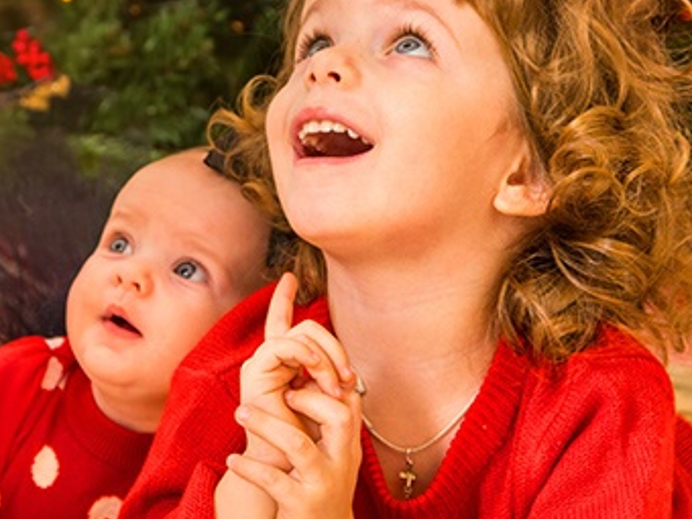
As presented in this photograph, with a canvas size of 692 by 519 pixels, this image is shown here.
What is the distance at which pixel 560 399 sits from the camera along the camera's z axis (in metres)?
1.02

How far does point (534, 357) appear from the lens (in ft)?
3.50

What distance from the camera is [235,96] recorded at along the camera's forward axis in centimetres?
176

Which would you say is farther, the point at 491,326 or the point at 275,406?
the point at 491,326

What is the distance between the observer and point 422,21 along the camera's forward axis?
1.03m

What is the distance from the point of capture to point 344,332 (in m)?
1.11

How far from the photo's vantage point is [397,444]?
3.58 ft

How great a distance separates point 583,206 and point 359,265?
0.50 ft

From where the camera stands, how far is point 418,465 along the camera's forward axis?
1085 millimetres

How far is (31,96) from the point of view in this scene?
1.53 meters

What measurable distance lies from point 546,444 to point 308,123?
0.24 meters

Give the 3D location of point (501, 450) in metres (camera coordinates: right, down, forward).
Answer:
(0.10, 0.12, 1.05)

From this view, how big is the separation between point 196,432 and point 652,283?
322 millimetres

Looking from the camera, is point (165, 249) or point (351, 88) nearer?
point (351, 88)

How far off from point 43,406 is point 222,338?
204 mm

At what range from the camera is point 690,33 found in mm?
1355

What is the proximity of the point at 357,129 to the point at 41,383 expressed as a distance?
375mm

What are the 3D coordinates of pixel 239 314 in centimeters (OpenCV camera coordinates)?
(-7, 4, 111)

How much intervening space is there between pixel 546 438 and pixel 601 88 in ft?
0.77

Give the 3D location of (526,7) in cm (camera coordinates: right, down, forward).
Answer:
(11, -16, 106)

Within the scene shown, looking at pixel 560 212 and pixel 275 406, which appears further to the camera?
pixel 560 212
